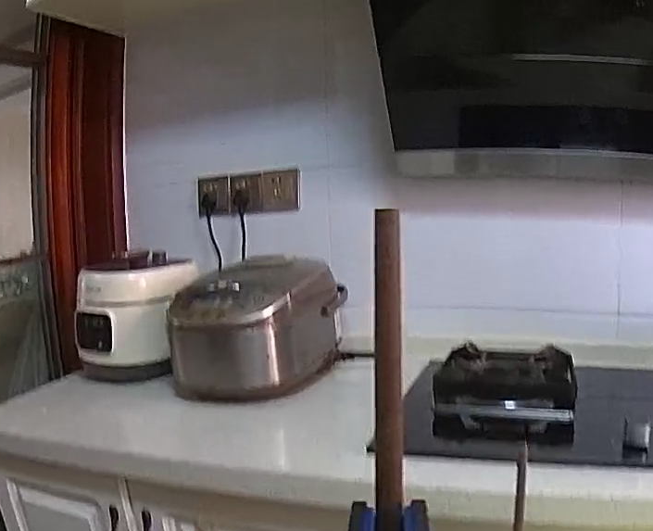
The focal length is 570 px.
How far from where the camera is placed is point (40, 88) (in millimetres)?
1287

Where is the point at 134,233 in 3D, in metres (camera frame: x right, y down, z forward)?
(-0.490, -0.097, 1.415)

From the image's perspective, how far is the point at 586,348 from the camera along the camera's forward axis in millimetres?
1042

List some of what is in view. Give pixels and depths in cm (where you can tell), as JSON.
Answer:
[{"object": "large black glass range hood", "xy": [624, 19]}, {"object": "white electric pressure cooker", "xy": [123, 321], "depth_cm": 104.8}, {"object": "brushed-metal rice cooker", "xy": [254, 331], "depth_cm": 89.6}, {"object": "long pale stone counter", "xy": [170, 428], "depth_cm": 82.2}, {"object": "dark brown wooden chopstick", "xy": [389, 363]}, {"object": "black glass hob", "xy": [632, 434]}]

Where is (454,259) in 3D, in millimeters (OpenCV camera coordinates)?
(259, -17, 1151)

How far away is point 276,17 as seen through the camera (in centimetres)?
123.7

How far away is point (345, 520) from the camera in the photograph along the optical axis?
0.648 metres

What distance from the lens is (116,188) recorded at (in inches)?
54.87

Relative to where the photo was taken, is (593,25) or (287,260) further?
(287,260)

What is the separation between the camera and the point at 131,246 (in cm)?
142.1

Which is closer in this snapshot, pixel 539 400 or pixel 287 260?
pixel 539 400

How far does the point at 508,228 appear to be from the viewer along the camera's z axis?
1106 mm

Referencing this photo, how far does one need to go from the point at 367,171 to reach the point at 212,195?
37.4 cm

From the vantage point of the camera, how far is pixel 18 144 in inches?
49.47

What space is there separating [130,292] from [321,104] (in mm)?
559

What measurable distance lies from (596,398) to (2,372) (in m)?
1.266

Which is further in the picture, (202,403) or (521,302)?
(521,302)

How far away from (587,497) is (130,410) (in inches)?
28.68
